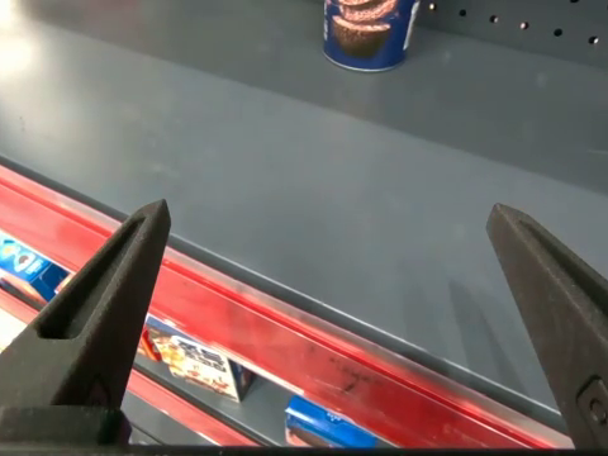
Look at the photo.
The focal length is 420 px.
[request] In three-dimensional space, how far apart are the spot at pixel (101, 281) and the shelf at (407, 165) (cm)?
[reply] 21.2 centimeters
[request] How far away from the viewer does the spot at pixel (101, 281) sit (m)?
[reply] 0.091 meters
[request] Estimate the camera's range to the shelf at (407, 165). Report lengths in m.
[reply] 0.265 meters
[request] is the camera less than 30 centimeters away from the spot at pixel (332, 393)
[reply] Yes
